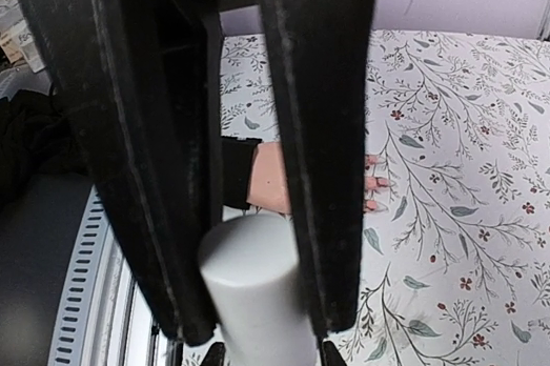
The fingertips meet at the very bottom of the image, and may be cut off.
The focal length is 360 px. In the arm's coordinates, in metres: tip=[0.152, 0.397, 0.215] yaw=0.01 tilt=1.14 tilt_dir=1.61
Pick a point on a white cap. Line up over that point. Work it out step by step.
White cap: pixel (249, 251)
Going straight down, the gripper lands at: (272, 356)
Error right in the picture ≈ 0.002 m
Error up in the picture ≈ 0.002 m
Picture right, in the arm's axes = (cos(yaw), sin(yaw)) = (cos(0.01), sin(0.01)) = (1.000, 0.010)
Picture up, in the arm's axes = (-sin(yaw), cos(yaw)) = (-0.010, 1.000)
Move = error right × picture right + error up × picture up = 0.002 × (1.000, 0.010) + 0.002 × (-0.010, 1.000) = (0.002, 0.002) m
New position = tip + move = (0.152, 0.397) + (0.002, 0.002) = (0.154, 0.399) m
Distance to move = √(0.002² + 0.002²) = 0.003 m
Lined up before moving (within 0.02 m)? 0.003 < 0.02, so yes
